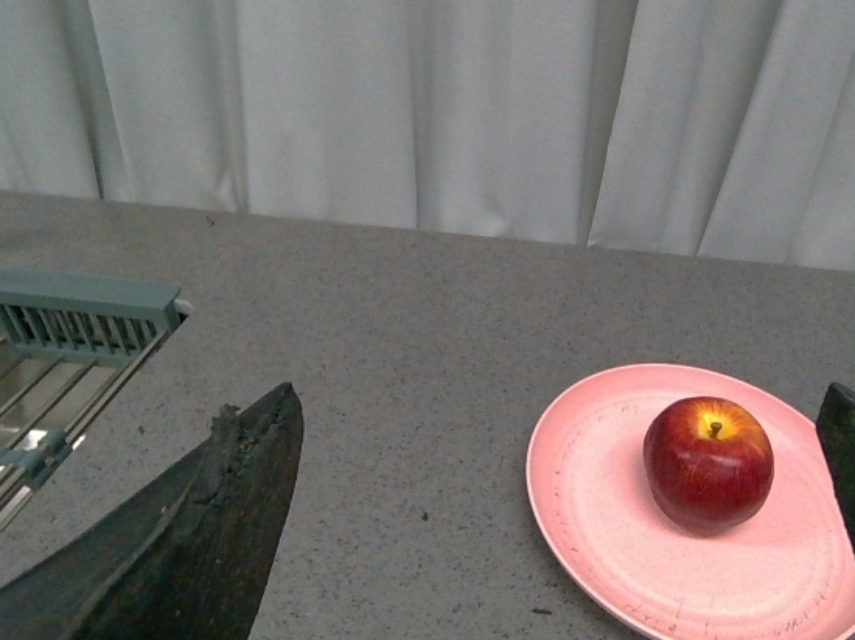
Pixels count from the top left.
Suppose I mirror this picture across its vertical axis. Would the apple then appear on the right or left?
left
In a top-bottom mirrored copy of this photo, which side shows the apple, right or left?
right
Measuring x from the photo's centre, increasing to the right, is the plate at pixel (771,587)'s horizontal error negative or positive?
positive
